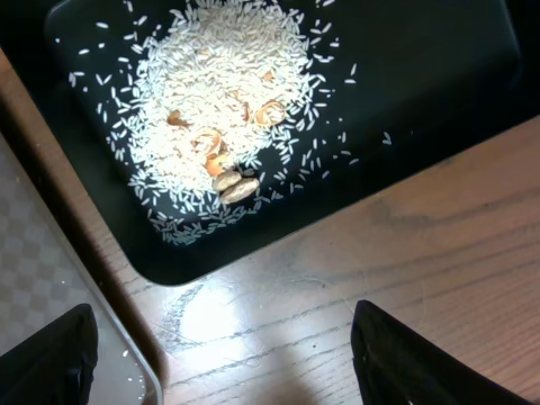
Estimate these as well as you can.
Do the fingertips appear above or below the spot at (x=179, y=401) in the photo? above
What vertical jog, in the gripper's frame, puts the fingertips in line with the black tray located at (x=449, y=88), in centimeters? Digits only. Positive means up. 4.2
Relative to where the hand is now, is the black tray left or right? right
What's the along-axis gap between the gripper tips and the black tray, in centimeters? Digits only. 15.9
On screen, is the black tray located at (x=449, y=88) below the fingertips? no
